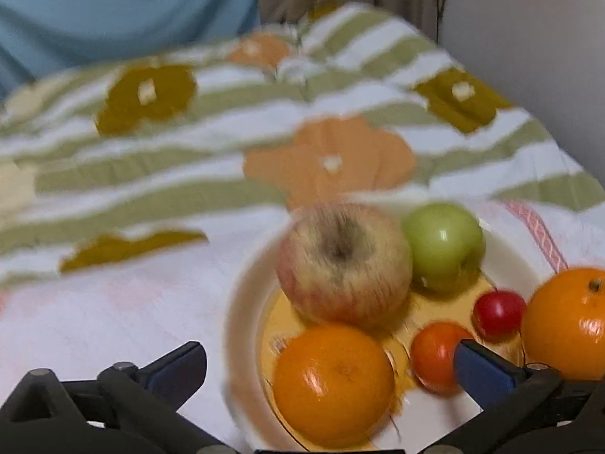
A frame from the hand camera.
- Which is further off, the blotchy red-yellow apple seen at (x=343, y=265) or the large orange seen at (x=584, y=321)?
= blotchy red-yellow apple
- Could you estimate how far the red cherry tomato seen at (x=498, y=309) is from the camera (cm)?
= 21.0
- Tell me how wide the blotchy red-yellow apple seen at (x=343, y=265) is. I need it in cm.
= 7.0
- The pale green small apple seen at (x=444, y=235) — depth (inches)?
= 8.6
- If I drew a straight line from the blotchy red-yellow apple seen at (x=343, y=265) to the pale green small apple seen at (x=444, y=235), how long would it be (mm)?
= 68
